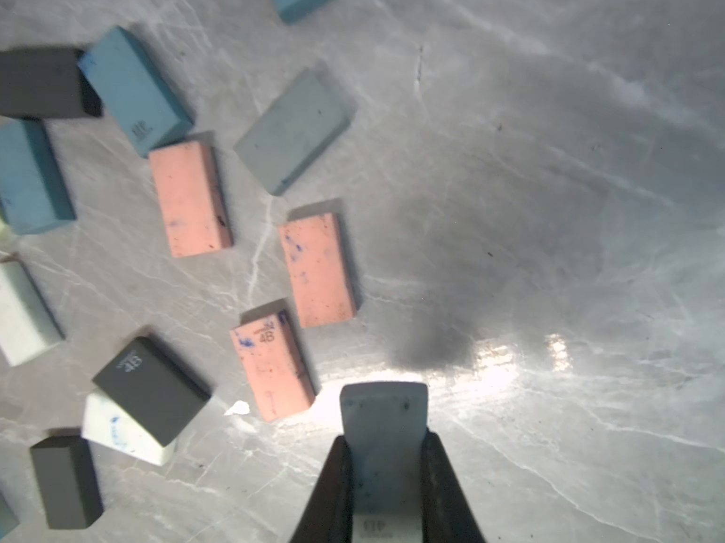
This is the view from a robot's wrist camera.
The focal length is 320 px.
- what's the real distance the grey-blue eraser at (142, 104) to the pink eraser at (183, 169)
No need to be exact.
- 3 centimetres
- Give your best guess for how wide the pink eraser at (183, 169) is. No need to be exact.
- 3 centimetres
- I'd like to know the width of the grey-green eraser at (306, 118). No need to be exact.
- 3 centimetres
